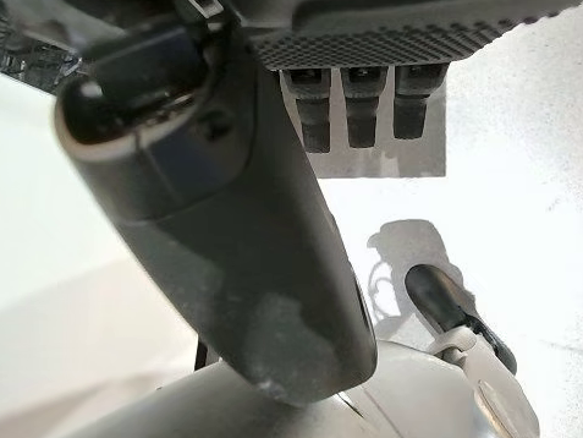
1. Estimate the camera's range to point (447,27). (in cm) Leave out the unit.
6.1
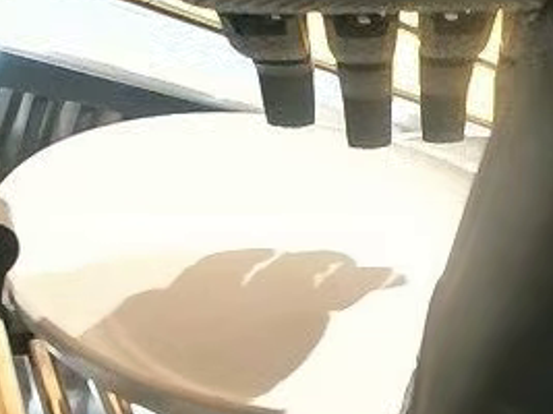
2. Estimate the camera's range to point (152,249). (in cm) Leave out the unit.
20.9
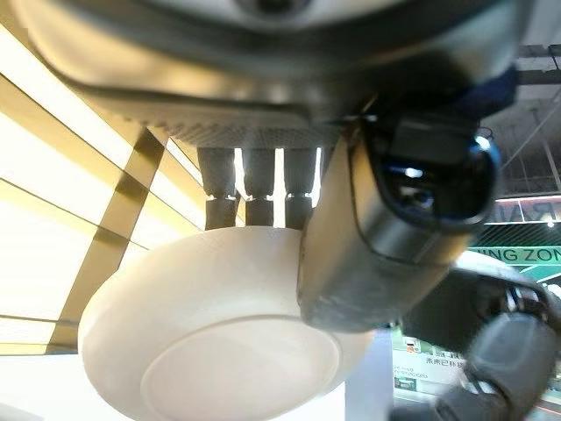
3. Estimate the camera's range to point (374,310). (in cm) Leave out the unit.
7.4
